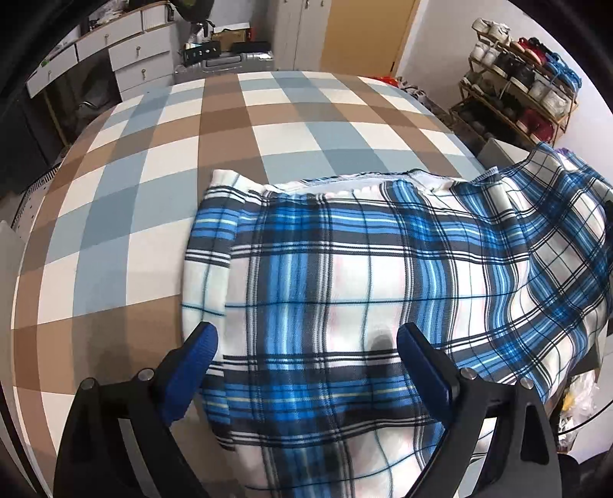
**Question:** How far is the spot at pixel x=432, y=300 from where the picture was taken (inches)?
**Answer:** 5.4 inches

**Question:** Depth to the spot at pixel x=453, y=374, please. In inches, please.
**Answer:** 2.6 inches

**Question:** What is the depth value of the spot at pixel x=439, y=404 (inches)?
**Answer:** 2.5 inches

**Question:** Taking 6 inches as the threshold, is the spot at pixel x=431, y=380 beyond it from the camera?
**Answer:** No

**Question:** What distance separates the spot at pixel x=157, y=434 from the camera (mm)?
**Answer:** 39 millimeters

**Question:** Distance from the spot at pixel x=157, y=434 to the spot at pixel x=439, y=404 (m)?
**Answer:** 0.089 meters

